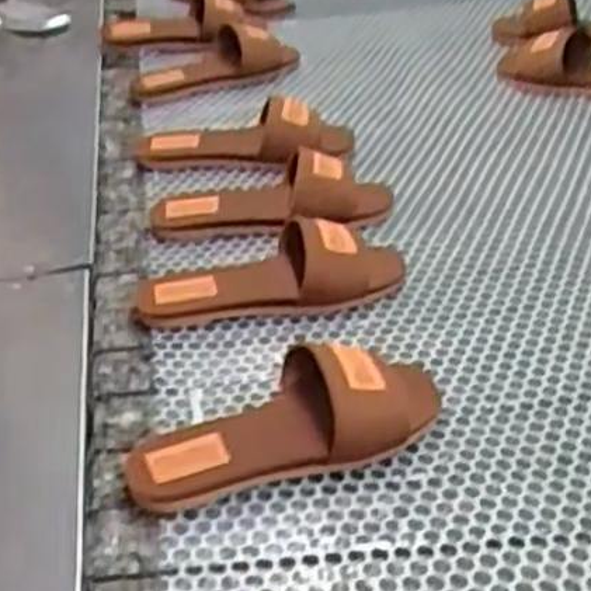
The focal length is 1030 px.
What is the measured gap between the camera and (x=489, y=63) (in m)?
1.44

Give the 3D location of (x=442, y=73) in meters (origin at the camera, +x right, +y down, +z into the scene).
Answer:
(0.200, -0.303, 1.439)

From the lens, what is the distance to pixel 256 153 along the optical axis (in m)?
1.21

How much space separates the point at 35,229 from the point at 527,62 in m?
0.65

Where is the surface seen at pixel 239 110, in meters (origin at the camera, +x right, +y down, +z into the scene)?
(-0.074, -0.241, 1.350)

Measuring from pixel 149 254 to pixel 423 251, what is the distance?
10.93 inches

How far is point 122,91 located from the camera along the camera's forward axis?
1433mm

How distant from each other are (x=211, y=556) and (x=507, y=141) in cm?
81.3

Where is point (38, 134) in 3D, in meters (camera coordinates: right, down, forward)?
(-0.292, -0.183, 1.162)

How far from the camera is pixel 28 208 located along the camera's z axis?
43.48 inches

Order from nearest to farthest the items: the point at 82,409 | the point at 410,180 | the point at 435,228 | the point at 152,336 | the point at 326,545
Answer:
the point at 326,545 → the point at 82,409 → the point at 152,336 → the point at 435,228 → the point at 410,180

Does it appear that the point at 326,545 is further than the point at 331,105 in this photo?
No

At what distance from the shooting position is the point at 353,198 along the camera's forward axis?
1065 mm

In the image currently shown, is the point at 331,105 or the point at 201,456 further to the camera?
the point at 331,105

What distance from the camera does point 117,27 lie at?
155.3cm

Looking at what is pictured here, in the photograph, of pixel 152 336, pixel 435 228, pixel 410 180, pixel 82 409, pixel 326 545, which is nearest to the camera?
pixel 326 545

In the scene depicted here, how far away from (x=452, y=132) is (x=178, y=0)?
29.25 inches

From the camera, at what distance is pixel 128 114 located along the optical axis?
1380 mm

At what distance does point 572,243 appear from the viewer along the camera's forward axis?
41.95 inches

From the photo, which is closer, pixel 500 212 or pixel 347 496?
pixel 347 496

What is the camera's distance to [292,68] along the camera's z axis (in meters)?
1.43

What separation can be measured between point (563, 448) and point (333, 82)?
784mm

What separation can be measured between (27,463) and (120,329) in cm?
21.2
